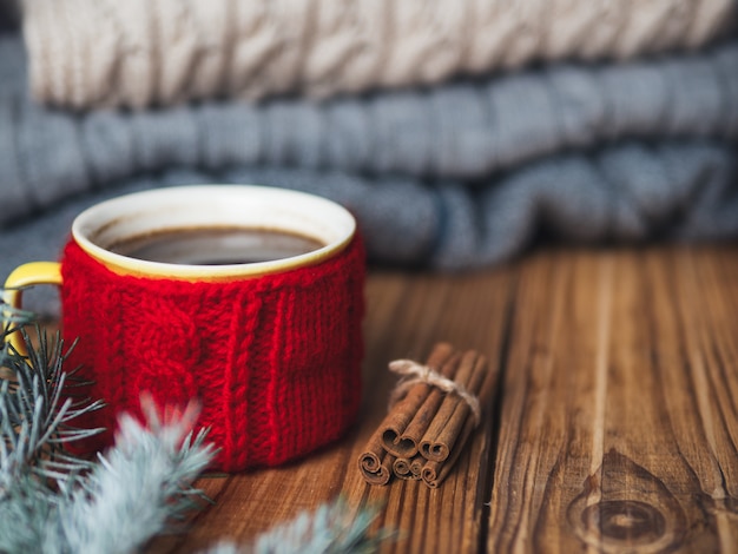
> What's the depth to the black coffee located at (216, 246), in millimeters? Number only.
432
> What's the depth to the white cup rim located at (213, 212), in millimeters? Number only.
433
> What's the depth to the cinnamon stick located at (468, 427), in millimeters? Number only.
404
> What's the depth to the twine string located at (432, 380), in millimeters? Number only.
408
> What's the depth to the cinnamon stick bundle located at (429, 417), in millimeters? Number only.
393
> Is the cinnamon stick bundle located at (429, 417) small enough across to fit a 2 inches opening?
Yes.
